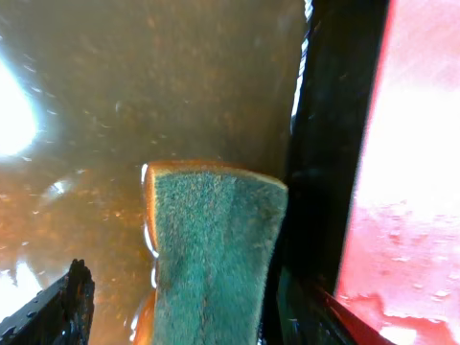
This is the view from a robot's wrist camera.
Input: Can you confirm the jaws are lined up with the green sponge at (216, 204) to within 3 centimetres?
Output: Yes.
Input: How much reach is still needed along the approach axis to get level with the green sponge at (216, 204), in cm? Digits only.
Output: 2.7
